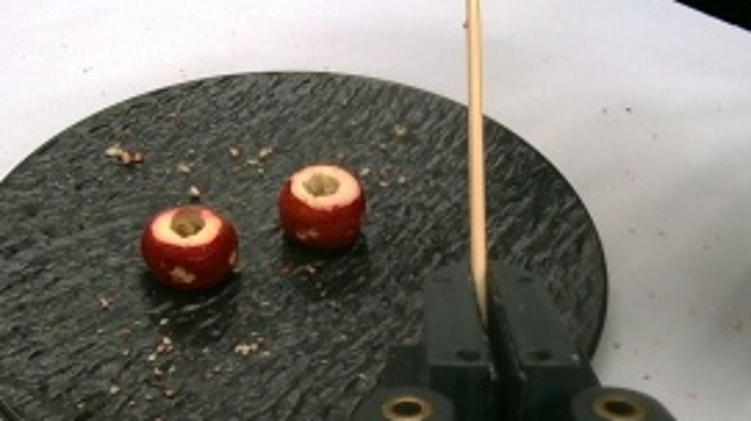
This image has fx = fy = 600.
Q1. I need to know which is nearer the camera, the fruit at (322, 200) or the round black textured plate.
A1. Should be the round black textured plate.

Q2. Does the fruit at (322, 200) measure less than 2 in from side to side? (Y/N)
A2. Y.

